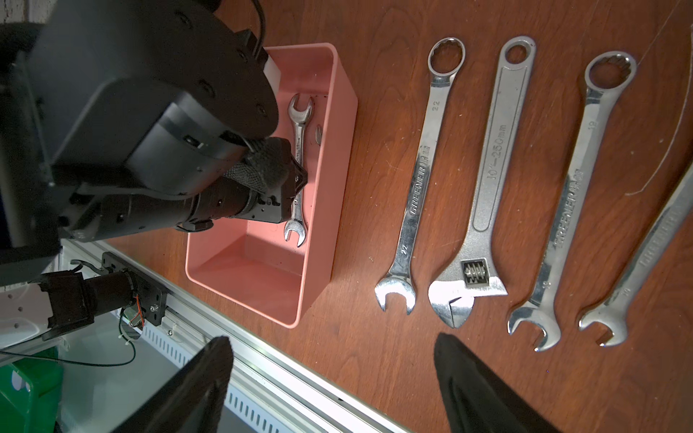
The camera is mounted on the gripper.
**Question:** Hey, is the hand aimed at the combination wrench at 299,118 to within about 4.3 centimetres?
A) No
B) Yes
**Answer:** A) No

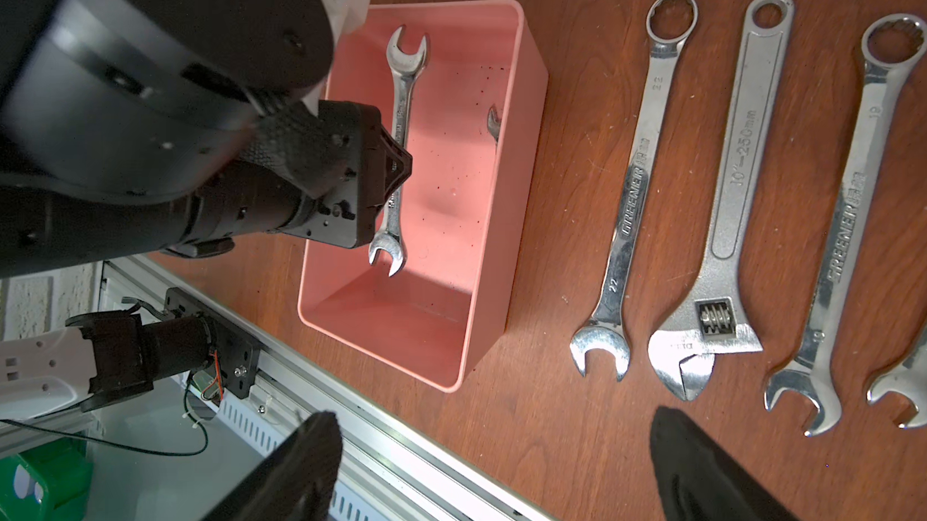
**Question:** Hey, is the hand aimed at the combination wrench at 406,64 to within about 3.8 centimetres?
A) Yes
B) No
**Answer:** B) No

